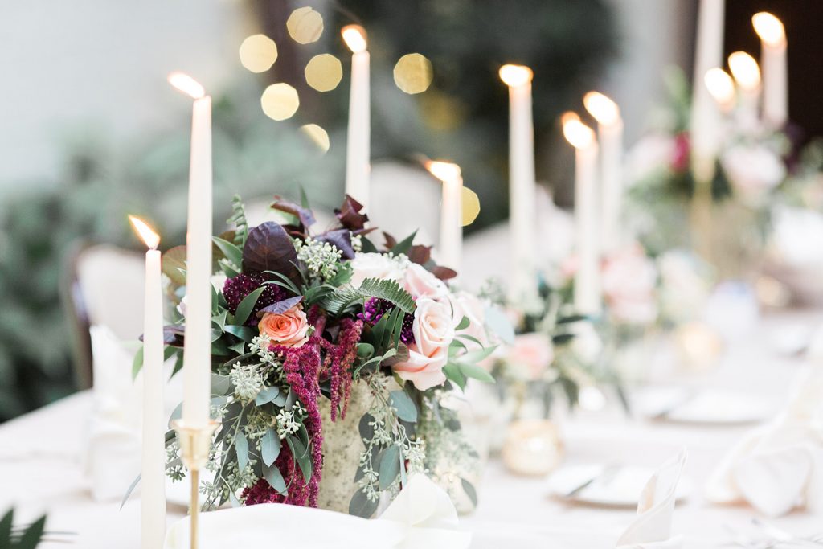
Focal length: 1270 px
Question: In the real world, how wide is the small floral arrangement at pixel (332, 362)?
Answer: ~26.9 cm

Question: Looking at this photo, what's the depth of the blush rose bloom at pixel (427, 345)?
Answer: ~99.6 cm

Question: The length of the lit taper candle at pixel (198, 260) is what?
Answer: ~23.0 cm

